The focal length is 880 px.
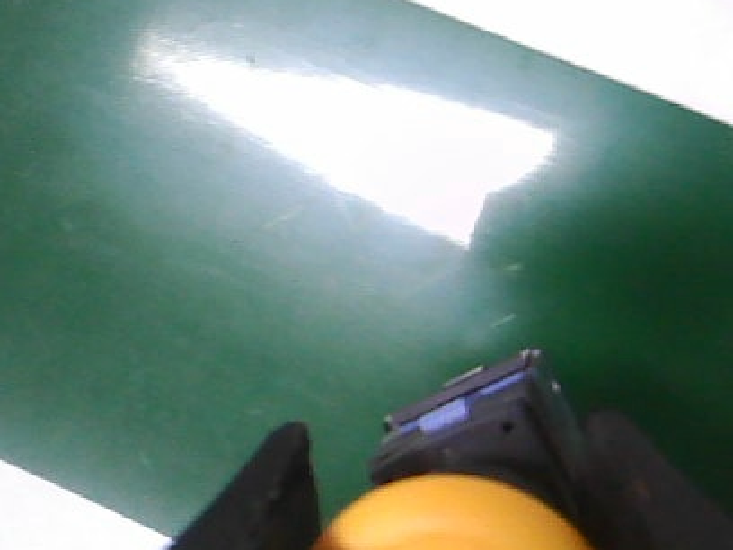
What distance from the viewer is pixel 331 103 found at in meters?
0.218

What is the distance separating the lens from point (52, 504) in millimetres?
319

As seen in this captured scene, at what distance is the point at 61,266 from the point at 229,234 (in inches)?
1.76

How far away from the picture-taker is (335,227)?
220 millimetres

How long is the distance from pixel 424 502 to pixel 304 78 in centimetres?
14.6

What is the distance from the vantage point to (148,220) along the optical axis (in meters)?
0.229

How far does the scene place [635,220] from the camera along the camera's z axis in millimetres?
205

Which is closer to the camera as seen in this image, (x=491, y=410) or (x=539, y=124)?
(x=491, y=410)

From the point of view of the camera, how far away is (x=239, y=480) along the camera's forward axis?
0.324 feet

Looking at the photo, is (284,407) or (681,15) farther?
(681,15)

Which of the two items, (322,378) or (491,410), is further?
(322,378)

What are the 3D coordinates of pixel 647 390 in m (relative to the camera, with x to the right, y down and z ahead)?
(0.067, 0.028, 0.207)

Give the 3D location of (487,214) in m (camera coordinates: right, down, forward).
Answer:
(0.029, -0.015, 0.212)

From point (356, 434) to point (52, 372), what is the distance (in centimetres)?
8.0

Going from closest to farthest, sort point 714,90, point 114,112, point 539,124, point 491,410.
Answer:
point 491,410 → point 539,124 → point 114,112 → point 714,90

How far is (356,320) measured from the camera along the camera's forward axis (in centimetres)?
22.0

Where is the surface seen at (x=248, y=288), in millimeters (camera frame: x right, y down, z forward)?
(-29, 3, 225)

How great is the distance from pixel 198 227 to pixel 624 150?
0.350 feet

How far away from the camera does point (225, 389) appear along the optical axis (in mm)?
228

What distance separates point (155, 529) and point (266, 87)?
0.378 ft

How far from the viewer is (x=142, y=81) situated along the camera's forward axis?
227 millimetres

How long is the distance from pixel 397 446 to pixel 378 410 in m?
0.098

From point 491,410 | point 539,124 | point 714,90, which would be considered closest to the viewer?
point 491,410
